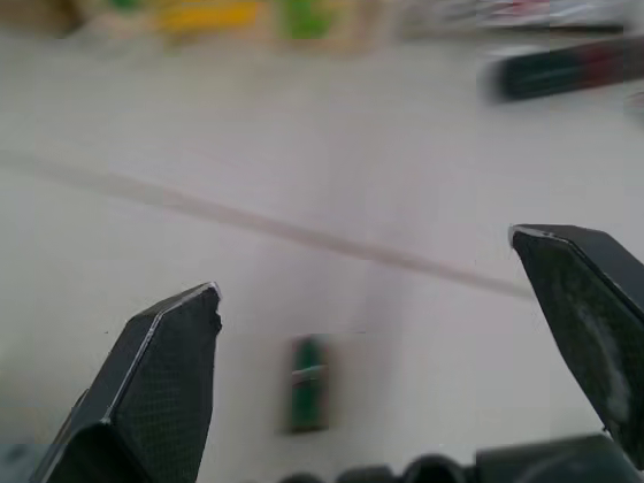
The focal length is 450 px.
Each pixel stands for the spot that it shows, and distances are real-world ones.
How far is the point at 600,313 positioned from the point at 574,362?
15mm

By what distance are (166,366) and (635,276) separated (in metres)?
0.076

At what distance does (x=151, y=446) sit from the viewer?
6.7 centimetres

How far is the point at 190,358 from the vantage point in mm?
85

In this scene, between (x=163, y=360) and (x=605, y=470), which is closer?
(x=605, y=470)

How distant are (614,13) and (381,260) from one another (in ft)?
0.851

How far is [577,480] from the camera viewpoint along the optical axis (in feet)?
0.147

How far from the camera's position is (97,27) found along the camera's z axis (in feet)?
1.332

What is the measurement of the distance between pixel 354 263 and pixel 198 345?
0.565 feet

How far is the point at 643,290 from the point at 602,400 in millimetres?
20

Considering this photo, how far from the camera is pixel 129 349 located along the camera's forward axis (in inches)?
2.83

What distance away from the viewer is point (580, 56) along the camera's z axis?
326 millimetres

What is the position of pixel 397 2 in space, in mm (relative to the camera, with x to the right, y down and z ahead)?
(59, -185, 343)

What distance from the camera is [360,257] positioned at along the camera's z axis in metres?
0.259

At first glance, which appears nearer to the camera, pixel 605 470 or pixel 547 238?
pixel 605 470

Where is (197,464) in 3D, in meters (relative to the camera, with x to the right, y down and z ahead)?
(-0.022, 0.039, 0.079)

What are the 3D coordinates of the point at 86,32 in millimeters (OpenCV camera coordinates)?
(-212, -188, 401)

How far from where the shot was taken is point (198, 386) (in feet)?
0.281

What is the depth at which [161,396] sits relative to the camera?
0.072 meters
